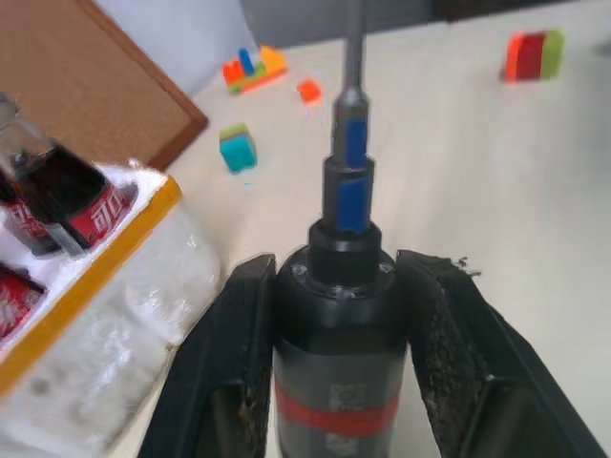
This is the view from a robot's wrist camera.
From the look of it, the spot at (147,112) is 485 mm from the camera.
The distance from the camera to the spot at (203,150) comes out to 491 mm.
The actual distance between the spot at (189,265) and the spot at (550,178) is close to 258 mm.
